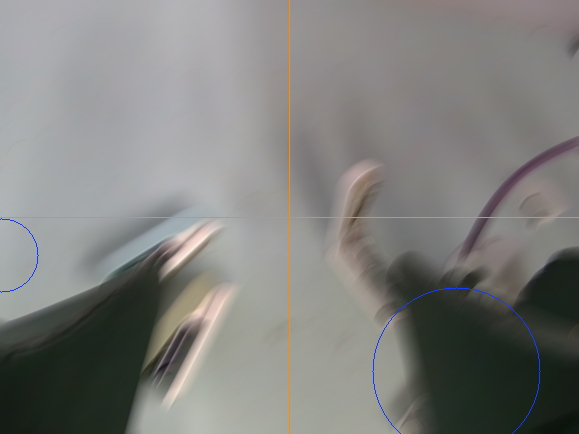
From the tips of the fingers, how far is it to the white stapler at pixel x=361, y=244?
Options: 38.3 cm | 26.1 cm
26.1 cm
